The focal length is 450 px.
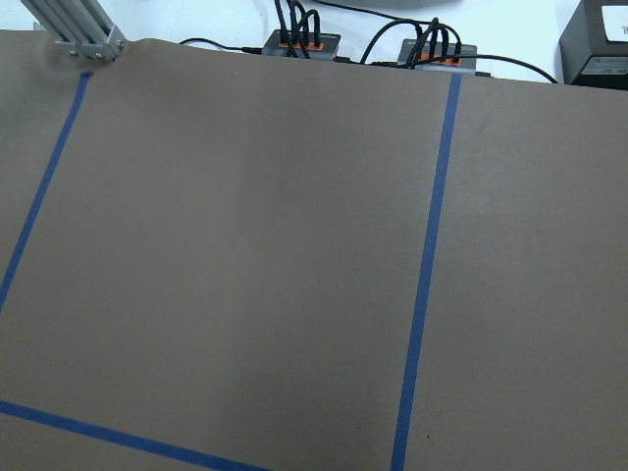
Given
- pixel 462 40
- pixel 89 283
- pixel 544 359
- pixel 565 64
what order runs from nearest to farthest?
1. pixel 544 359
2. pixel 89 283
3. pixel 565 64
4. pixel 462 40

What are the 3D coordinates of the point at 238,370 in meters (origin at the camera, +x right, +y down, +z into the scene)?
(-0.066, 0.120, 0.396)

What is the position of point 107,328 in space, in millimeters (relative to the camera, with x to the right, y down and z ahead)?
(-192, 88, 420)

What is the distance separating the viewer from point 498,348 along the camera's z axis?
14.89 inches

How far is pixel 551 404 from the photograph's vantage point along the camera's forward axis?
361mm

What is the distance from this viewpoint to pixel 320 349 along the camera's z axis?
39.4cm

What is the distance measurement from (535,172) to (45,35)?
562 mm

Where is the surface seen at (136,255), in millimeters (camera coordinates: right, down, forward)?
(-172, 21, 439)

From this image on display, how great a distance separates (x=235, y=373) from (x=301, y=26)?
41.9 cm

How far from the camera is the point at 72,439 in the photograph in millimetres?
393

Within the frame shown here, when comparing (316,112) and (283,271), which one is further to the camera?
(316,112)

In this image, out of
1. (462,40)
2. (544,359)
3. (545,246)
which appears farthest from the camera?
(462,40)

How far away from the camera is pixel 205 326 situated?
16.17 inches

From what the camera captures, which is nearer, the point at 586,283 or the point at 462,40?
the point at 586,283

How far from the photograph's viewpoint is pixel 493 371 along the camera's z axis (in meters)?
0.374

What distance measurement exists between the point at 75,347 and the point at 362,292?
27.0 centimetres

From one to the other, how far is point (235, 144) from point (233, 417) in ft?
0.855

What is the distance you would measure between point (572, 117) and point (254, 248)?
32.9 cm

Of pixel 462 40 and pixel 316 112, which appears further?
pixel 462 40

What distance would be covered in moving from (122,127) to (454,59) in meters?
0.389

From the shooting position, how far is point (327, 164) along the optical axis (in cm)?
44.6

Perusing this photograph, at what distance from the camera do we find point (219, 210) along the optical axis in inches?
17.48

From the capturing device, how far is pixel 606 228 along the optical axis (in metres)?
0.398
